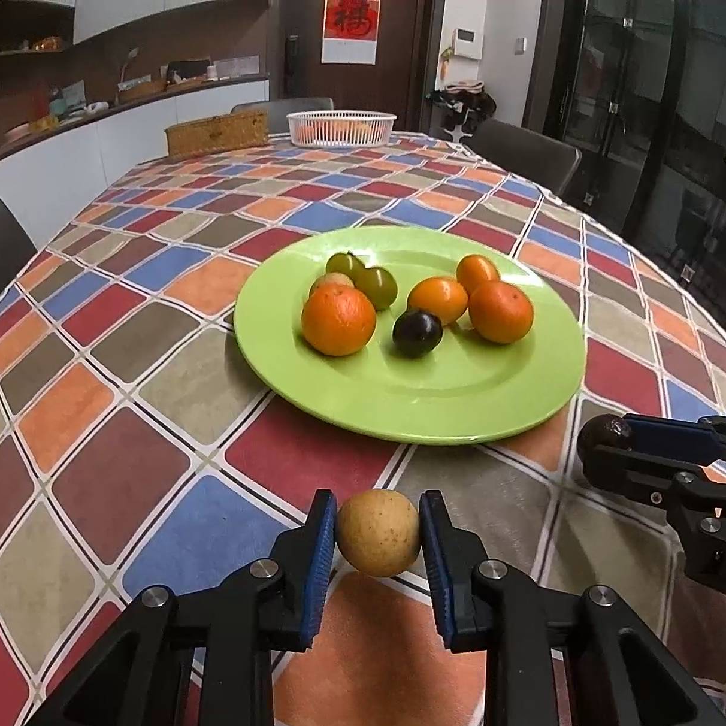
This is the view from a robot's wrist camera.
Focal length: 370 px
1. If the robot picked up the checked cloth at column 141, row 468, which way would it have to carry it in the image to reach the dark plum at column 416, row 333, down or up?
up
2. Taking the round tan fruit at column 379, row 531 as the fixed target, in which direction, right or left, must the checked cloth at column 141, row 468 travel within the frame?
right
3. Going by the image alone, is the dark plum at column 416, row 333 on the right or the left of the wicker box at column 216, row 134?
right
